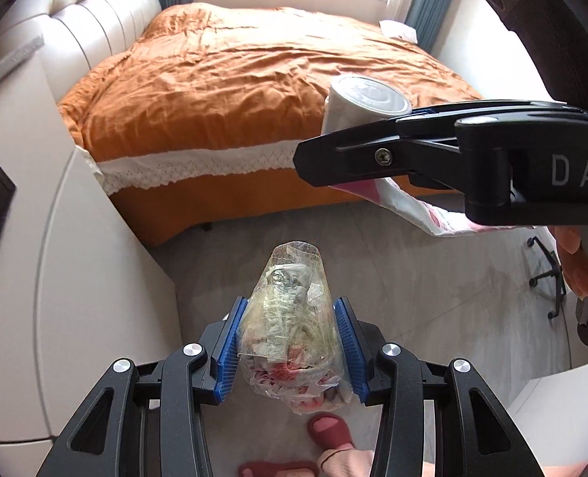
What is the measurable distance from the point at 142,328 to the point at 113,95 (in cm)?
57.1

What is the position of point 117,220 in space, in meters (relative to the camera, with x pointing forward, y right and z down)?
(0.341, -0.302, -0.034)

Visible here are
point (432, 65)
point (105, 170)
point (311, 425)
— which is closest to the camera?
point (105, 170)

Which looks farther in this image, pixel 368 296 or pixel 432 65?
pixel 432 65

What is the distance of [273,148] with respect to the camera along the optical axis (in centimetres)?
53.2

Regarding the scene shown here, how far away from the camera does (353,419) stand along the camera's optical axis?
0.61 m

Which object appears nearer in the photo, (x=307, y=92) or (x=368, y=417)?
(x=307, y=92)

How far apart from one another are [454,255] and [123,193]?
127.3 cm

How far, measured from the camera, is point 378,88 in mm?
75

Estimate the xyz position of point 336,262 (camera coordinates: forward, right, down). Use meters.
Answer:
(0.873, 0.154, 0.088)

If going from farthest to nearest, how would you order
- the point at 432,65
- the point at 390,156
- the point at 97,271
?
the point at 432,65 → the point at 97,271 → the point at 390,156

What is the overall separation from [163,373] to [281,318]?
0.147 ft

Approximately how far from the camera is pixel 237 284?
0.79 meters

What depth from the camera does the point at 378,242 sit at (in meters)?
0.94

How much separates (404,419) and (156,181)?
571 mm

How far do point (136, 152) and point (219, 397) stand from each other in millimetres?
511

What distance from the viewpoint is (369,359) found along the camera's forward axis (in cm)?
7.1

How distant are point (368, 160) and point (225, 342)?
78 millimetres

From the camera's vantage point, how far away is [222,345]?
0.08 m

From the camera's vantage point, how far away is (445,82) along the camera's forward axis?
2.714 ft

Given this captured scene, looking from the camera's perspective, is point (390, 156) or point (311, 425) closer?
point (390, 156)

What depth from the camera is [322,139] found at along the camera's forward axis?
0.263 ft

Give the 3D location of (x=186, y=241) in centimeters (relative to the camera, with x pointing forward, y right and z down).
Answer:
(83.2, -39.1, 0.8)
